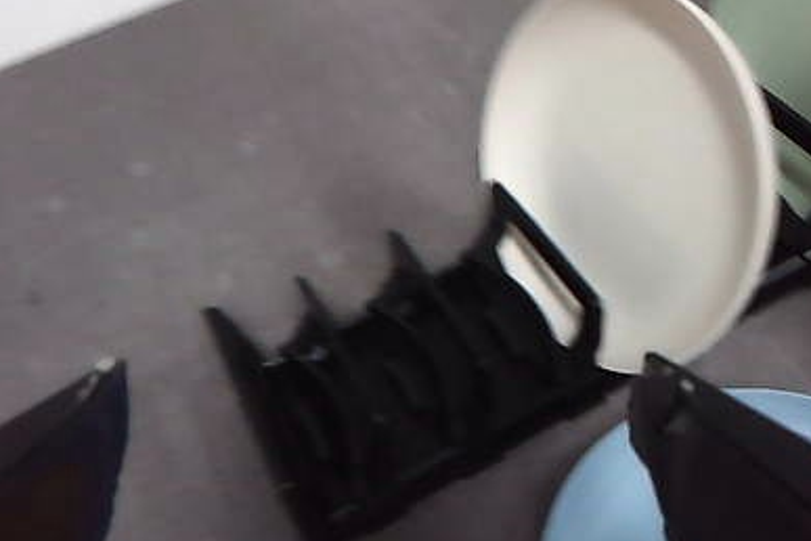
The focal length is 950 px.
[request] How far ahead of your fingertips is the low black plastic slotted rack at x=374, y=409, counting only the way the gripper faces in millimeters? Format: JSON
[reply] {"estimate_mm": 324}
[request] In the image from the wrist camera, what shift lines the gripper up on the low black plastic slotted rack in millimeters? Format: JSON Positive means right and down.
[reply] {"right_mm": -5, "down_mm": 215}
